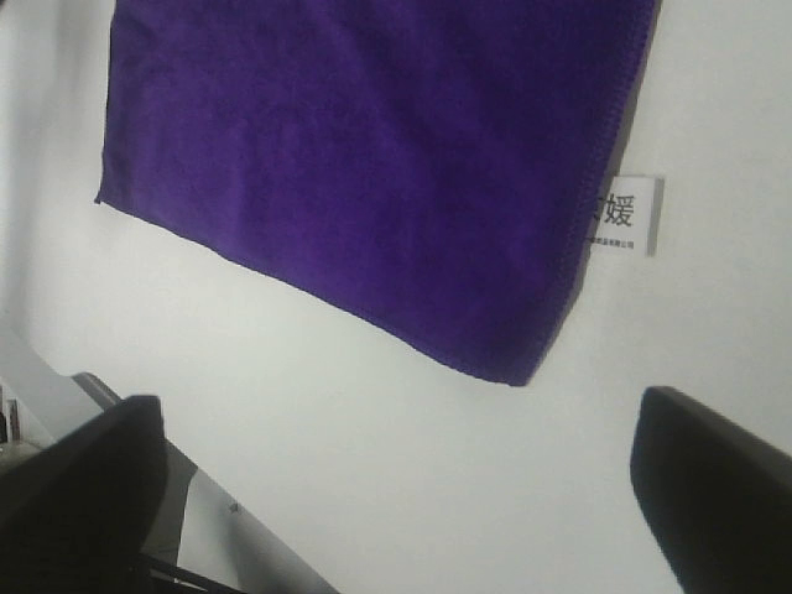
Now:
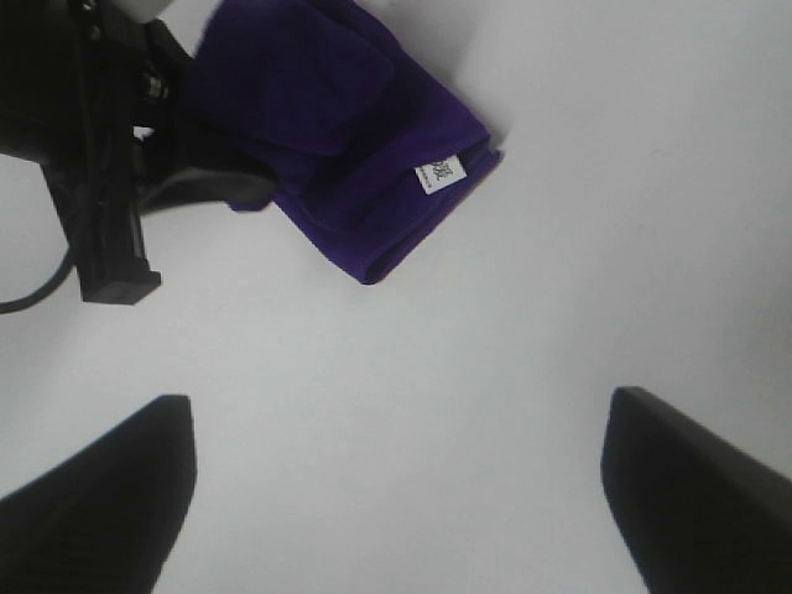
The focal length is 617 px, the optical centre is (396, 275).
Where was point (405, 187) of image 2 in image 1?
out of view
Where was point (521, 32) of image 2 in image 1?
out of view
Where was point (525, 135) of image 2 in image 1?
out of view
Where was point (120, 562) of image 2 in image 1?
on the gripper
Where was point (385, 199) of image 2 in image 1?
out of view
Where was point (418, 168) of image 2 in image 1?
out of view
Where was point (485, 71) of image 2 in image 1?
out of view
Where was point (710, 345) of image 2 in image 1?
out of view
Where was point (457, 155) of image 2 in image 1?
out of view
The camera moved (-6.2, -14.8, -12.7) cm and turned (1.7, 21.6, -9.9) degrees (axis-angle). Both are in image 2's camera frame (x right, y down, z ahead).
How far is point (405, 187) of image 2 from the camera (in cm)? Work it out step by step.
Same point in image 1: out of view, so can't triangulate
Estimated depth: about 32.3 cm
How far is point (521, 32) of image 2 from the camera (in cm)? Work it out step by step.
Same point in image 1: out of view, so can't triangulate
Estimated depth: about 32.2 cm
